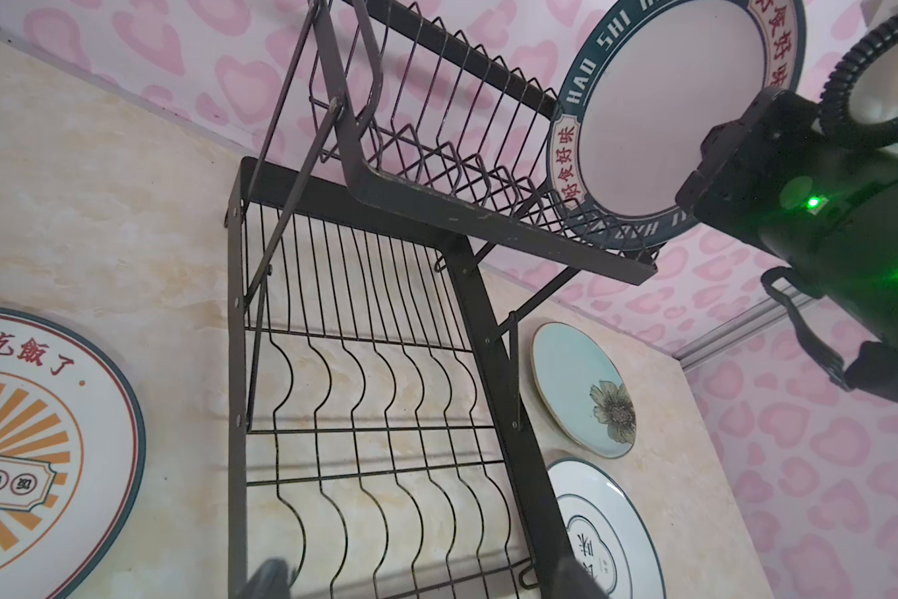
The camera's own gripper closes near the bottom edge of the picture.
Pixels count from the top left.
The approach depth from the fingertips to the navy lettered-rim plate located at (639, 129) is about 0.34 metres.
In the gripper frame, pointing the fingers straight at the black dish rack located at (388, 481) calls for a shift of 0.03 metres left and 0.21 metres down.
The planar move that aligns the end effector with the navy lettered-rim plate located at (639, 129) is 0.18 metres right and 0.06 metres up.
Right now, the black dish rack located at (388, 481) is 0.32 metres from the gripper tips.
